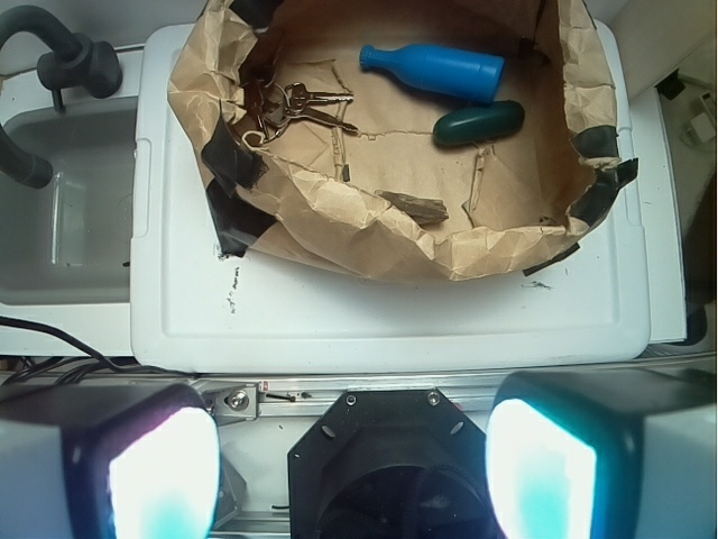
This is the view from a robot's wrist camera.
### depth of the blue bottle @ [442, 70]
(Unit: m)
0.268 m

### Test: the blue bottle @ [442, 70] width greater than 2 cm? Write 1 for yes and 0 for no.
1

